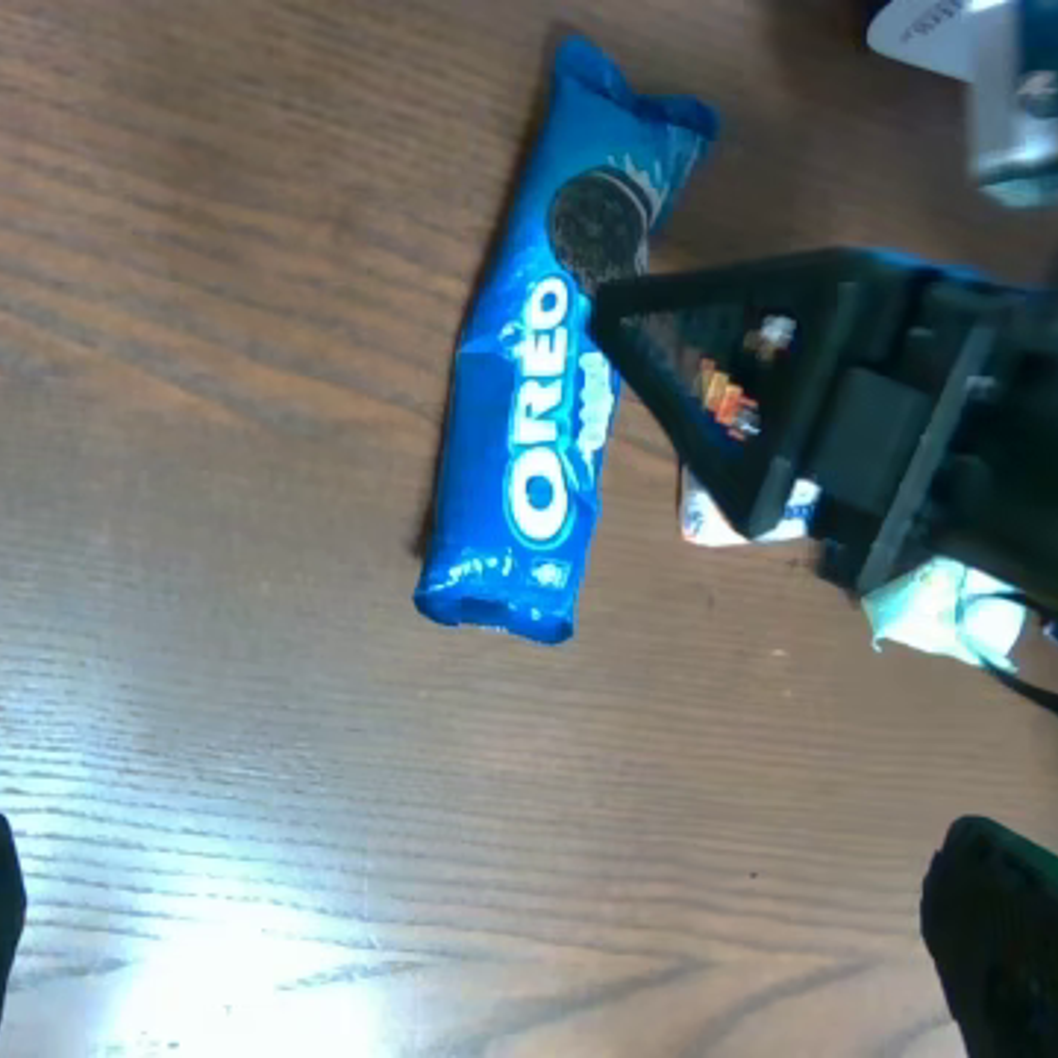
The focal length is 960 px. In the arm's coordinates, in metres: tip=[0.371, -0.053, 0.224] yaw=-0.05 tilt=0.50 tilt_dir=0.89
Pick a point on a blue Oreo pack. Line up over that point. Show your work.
Blue Oreo pack: at (621, 145)
Where the gripper would land: (248, 592)
Gap right in the image ≈ 0.115 m
Gap up in the image ≈ 0.147 m
Image right, in the arm's axes = (cos(yaw), sin(yaw)) = (cos(-0.05), sin(-0.05)) = (0.999, -0.050)
Image up, in the arm's axes = (-sin(yaw), cos(yaw)) = (0.050, 0.999)
Move = gap right * image right + gap up * image up = 0.115 * (0.999, -0.050) + 0.147 * (0.050, 0.999) = (0.122, 0.141) m
Target = tip + move = (0.371, -0.053) + (0.122, 0.141) = (0.493, 0.088) m
Length of the move = sqrt(0.122^2 + 0.141^2) = 0.186 m
Lined up already (within 0.02 m)? 0.186 >= 0.02, so no
